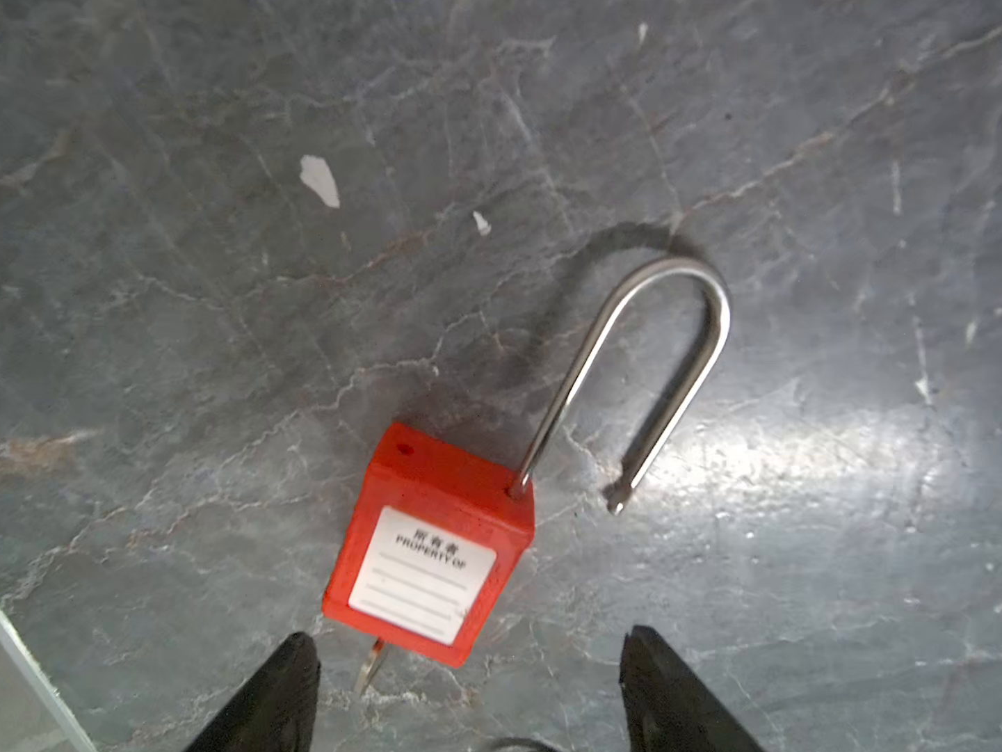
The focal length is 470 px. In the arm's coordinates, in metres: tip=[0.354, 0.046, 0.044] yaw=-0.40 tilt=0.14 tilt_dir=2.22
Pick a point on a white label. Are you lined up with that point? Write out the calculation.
White label: pixel (425, 570)
Where the gripper would land: (473, 598)
Offset right in the image ≈ -0.011 m
Offset up in the image ≈ 0.007 m
Image right, in the arm's axes = (cos(yaw), sin(yaw)) = (cos(-0.40), sin(-0.40)) = (0.921, -0.389)
Image up, in the arm's axes = (-sin(yaw), cos(yaw)) = (0.389, 0.921)
Move = offset right × image right + offset up × image up = -0.011 × (0.921, -0.389) + 0.007 × (0.389, 0.921) = (-0.007, 0.011) m
Target = tip + move = (0.354, 0.046) + (-0.007, 0.011) = (0.347, 0.057) m
Distance to move = √((-0.007)² + 0.011²) = 0.013 m
Lined up (within 0.02 m)? 0.013 < 0.02, so yes
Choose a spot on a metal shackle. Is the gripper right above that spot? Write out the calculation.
Metal shackle: pixel (672, 266)
Where the gripper would land: (473, 598)
Offset right in the image ≈ 0.038 m
Offset up in the image ≈ 0.068 m
Image right, in the arm's axes = (cos(yaw), sin(yaw)) = (cos(-0.40), sin(-0.40)) = (0.921, -0.389)
Image up, in the arm's axes = (-sin(yaw), cos(yaw)) = (0.389, 0.921)
Move = offset right × image right + offset up × image up = 0.038 × (0.921, -0.389) + 0.068 × (0.389, 0.921) = (0.061, 0.048) m
Target = tip + move = (0.354, 0.046) + (0.061, 0.048) = (0.415, 0.094) m
Distance to move = √(0.061² + 0.048²) = 0.078 m
Lined up (within 0.02 m)? 0.078 ≥ 0.02, so no
